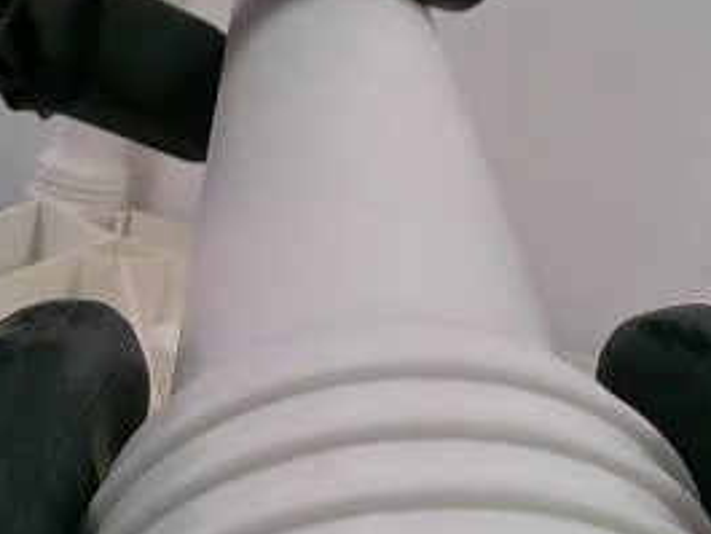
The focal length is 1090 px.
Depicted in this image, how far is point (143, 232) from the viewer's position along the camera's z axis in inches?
20.69

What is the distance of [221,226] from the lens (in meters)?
0.114

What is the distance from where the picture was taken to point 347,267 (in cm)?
9.6

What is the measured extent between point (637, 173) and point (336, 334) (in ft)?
1.438

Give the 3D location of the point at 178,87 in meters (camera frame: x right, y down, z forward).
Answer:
(-0.030, -0.030, 0.178)

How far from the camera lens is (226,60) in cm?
16.6

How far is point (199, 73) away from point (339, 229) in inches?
3.39

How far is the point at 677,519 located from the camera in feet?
0.230

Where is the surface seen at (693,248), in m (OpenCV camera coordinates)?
(0.150, -0.008, 0.488)

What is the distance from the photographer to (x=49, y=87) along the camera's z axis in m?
0.169

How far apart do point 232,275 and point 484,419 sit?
0.142ft

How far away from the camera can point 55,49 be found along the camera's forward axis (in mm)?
166

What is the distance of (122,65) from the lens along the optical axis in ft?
0.565

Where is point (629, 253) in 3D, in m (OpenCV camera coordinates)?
(0.123, -0.006, 0.496)

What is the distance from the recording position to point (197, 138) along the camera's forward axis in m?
0.182
